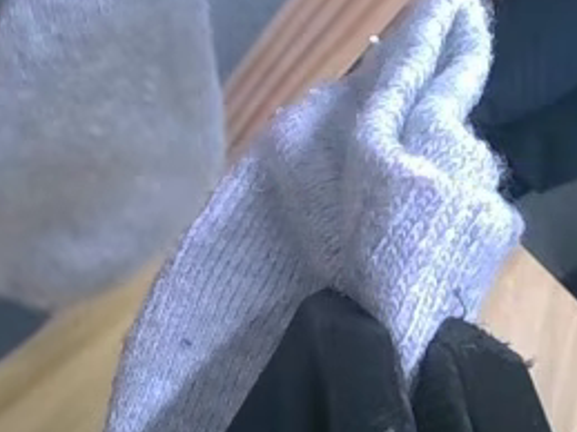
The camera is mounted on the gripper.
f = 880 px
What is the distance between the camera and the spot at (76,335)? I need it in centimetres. It's roughly 26.6 centimetres from the lens.
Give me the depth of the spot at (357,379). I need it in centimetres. Maybe 6.9 centimetres.
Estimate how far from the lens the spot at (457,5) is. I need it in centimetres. Roughly 12.4 centimetres.
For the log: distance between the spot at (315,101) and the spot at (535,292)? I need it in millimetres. It's about 411 millimetres.
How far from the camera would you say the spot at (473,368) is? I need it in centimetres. About 7.6 centimetres.
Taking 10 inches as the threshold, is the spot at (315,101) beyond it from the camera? Nope.
